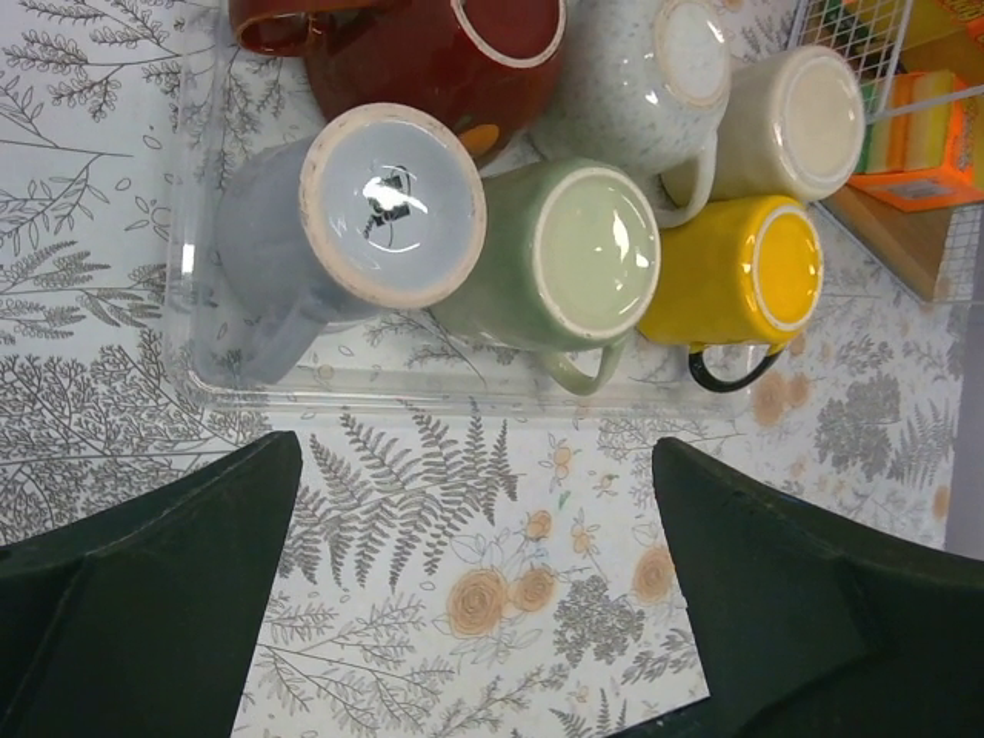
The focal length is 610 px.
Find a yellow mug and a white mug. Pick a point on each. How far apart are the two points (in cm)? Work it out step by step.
Yellow mug: at (743, 268), depth ~ 31.4 cm
White mug: at (791, 131), depth ~ 32.0 cm
Gap across the image ~ 8.1 cm
Depth gap = 32.0 - 31.4 = 0.6 cm
Straight-line distance = sqrt(gap across the image**2 + depth gap**2) = sqrt(8.1**2 + 0.6**2) = 8.1 cm
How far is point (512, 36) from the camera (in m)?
0.230
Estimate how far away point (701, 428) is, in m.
0.436
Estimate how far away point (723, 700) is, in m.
0.106
